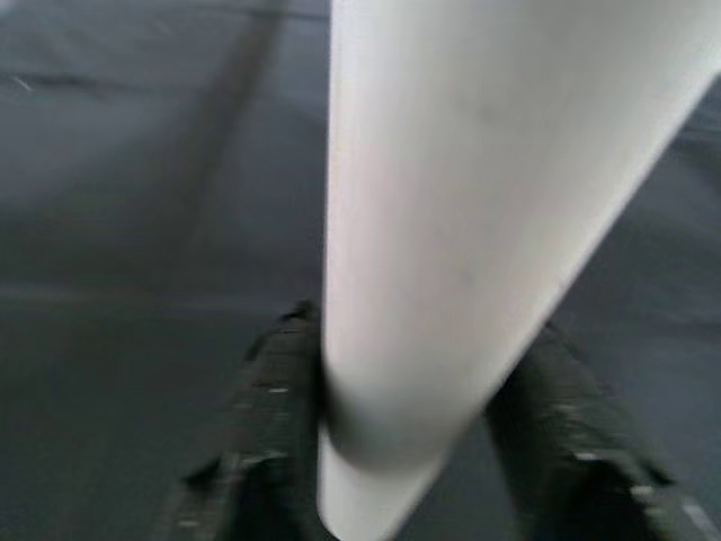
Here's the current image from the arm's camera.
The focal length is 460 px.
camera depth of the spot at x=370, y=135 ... 5 cm
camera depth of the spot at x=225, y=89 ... 36 cm
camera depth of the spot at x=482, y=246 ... 5 cm
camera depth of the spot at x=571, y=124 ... 5 cm
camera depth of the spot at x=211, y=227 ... 24 cm
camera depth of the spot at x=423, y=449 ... 8 cm
